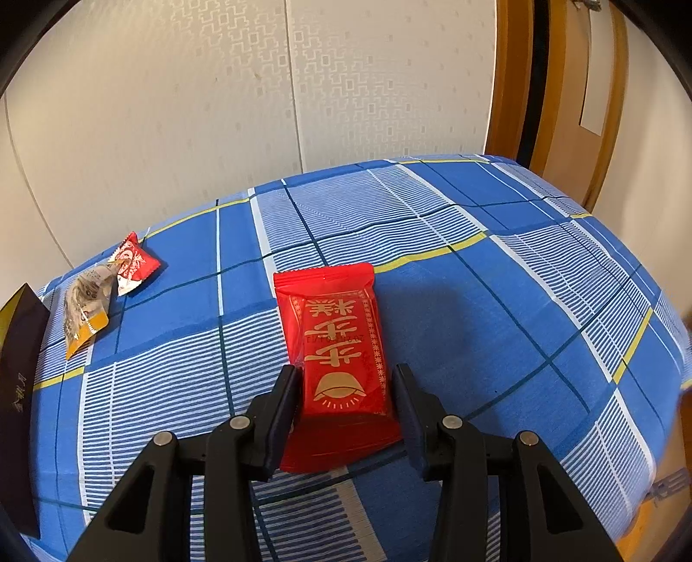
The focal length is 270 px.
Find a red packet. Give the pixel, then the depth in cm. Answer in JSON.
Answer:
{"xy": [337, 359], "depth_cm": 11.5}

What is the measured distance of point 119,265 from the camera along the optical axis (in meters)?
0.178

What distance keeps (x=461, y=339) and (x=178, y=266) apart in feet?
0.717

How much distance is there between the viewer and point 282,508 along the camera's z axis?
0.279ft

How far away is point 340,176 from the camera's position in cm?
27.3

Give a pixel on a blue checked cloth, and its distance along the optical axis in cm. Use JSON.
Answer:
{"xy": [433, 276], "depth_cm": 16.9}

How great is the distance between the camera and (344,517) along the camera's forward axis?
0.082 meters

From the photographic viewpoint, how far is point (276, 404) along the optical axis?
0.284 feet

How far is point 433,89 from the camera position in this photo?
0.291 m

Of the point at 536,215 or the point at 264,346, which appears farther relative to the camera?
the point at 536,215

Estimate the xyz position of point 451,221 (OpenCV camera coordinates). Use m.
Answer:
(0.093, -0.068, 0.210)

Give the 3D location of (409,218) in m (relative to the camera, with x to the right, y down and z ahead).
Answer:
(0.056, -0.071, 0.215)

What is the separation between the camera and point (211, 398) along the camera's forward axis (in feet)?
0.394

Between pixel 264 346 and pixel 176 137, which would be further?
pixel 176 137

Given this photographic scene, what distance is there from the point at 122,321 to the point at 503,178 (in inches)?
17.77

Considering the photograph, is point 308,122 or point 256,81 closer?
point 256,81

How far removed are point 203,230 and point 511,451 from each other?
27.3cm

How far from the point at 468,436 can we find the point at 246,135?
0.347 metres

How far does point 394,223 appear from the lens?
21.0 cm
